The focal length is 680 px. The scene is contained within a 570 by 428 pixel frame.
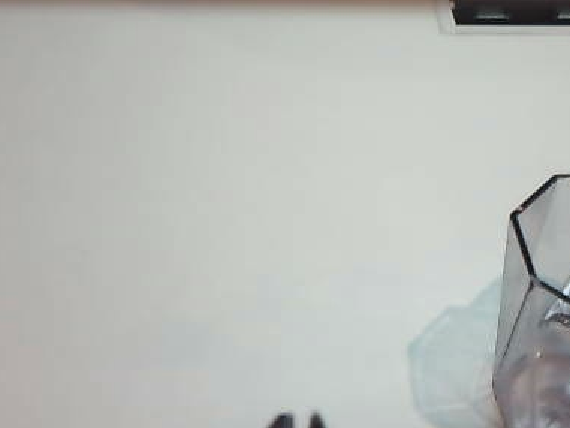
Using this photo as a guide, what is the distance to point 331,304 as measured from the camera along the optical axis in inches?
13.53

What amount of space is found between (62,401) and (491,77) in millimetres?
359

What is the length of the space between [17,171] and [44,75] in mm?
115

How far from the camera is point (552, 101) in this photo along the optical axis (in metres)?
0.469

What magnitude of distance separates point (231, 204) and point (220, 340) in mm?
98

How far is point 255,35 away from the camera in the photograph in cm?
55.9

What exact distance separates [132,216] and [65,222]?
1.42 inches

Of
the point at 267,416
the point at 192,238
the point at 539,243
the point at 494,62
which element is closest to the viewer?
the point at 539,243

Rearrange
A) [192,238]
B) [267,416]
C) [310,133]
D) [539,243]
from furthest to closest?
[310,133]
[192,238]
[267,416]
[539,243]

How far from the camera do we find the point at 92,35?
22.40 inches

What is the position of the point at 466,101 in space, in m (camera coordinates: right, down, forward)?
(0.130, -0.081, 0.474)

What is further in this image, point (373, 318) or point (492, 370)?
point (373, 318)

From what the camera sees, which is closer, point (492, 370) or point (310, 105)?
point (492, 370)

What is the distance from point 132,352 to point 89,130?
0.628ft

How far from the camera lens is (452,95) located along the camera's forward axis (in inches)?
18.89

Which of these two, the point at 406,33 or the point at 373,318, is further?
the point at 406,33

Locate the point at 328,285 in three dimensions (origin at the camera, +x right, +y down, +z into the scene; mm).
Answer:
(22, 37, 353)

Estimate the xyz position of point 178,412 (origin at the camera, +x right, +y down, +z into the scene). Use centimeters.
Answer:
(-4.5, 8.5, 30.6)

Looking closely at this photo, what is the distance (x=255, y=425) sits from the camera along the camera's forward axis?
298 mm

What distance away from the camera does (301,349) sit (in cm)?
32.5

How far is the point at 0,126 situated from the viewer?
477 millimetres

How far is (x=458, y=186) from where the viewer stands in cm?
40.5

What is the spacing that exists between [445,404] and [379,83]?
0.269m
